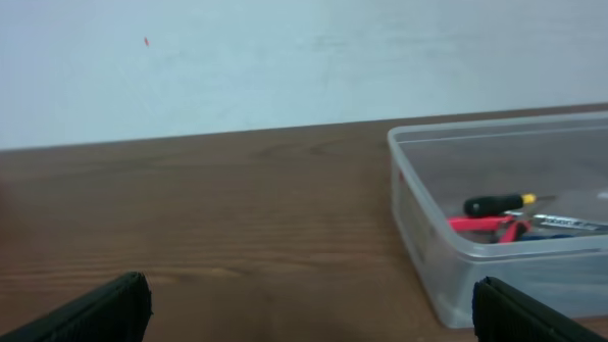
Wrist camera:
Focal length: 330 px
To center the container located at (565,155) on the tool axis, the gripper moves 29.2 centimetres to the right and 7.3 centimetres down.
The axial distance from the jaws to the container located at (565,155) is 28.1 centimetres.
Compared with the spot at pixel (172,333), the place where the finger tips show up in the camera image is higher.
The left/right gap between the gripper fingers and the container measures 29.2 centimetres to the right.
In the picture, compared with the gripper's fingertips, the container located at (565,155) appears higher.
